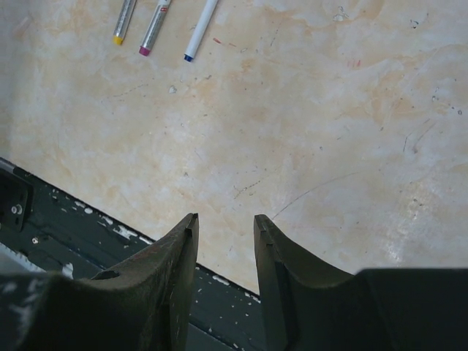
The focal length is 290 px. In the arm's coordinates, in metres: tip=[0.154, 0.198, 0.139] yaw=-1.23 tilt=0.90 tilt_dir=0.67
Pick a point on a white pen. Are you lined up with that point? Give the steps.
White pen: pixel (197, 34)
Spot straight below the gripper: (278, 194)
Offset right in the image ≈ -0.079 m
Offset up in the image ≈ 0.153 m
Image right, in the arm's axes = (cos(yaw), sin(yaw)) = (cos(-1.23), sin(-1.23)) = (0.334, -0.942)
Image up, in the arm's axes = (-sin(yaw), cos(yaw)) = (0.942, 0.334)
Move = offset right * image right + offset up * image up = -0.079 * (0.334, -0.942) + 0.153 * (0.942, 0.334) = (0.118, 0.126) m
Target = tip + move = (0.154, 0.198) + (0.118, 0.126) = (0.272, 0.324) m
Distance to move = sqrt(0.118^2 + 0.126^2) = 0.173 m
Lined up (within 0.02 m)? 0.173 >= 0.02, so no
